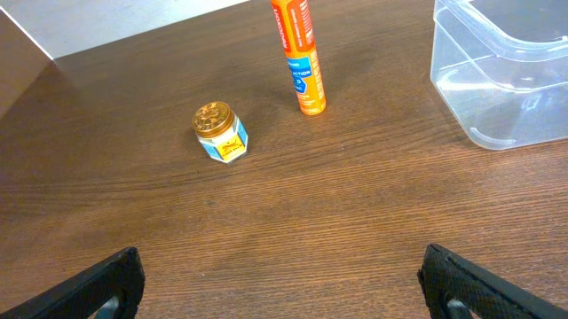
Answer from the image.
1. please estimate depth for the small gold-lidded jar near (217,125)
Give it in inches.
About 10.3 inches.
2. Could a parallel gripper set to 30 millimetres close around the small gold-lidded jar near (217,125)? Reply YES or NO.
NO.
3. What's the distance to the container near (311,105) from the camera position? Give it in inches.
About 11.7 inches.
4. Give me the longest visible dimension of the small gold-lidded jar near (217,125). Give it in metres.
About 0.058 metres.
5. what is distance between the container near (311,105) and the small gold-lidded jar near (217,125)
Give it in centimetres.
About 9.8 centimetres.
